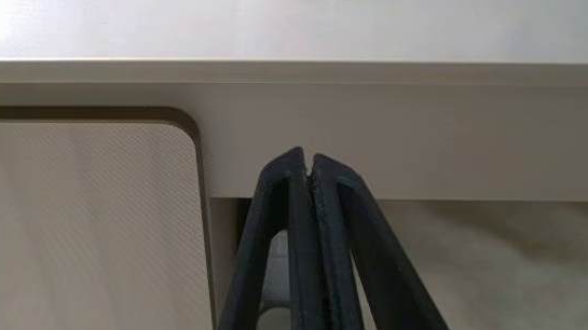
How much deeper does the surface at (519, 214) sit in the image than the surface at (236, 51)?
12.7 inches.
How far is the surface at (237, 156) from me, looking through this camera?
16.4 inches.
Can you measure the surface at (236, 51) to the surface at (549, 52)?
6.5 inches.
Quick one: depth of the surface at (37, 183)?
16.3 inches.
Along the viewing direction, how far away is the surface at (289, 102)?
15.3 inches.
